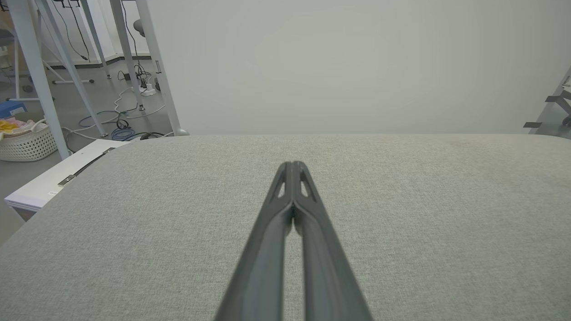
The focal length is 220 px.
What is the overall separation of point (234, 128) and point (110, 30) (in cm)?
283.9

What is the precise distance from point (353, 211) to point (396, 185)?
0.087 metres

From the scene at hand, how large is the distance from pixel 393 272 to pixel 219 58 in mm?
605

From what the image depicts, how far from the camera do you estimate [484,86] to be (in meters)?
0.624

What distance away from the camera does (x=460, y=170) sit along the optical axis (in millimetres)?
349

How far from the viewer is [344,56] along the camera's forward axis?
58.2 centimetres

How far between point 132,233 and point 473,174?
19.04 inches

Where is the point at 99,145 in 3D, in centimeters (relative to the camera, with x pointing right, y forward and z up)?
(-68.8, 79.5, 5.7)

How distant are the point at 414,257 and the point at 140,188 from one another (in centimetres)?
36.5

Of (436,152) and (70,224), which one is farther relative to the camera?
(436,152)

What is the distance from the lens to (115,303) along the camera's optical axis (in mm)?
199

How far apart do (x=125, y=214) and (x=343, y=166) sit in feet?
1.029

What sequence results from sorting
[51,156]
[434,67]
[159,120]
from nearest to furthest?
[434,67] < [51,156] < [159,120]

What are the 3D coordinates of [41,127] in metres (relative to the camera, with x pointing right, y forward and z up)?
(-1.139, 0.965, 0.154)

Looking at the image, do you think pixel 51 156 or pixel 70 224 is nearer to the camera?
pixel 70 224

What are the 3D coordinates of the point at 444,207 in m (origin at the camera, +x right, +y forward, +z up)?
(0.205, 0.285, -0.061)

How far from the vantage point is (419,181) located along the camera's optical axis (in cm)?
32.5

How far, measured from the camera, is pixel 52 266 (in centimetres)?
22.8

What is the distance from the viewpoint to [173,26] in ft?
1.777

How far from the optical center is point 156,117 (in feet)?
4.506

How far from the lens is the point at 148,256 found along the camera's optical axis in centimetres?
23.5

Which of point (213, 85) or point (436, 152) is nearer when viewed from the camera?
point (436, 152)

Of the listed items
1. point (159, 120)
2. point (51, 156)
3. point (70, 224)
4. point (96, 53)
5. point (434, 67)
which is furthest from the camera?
point (96, 53)
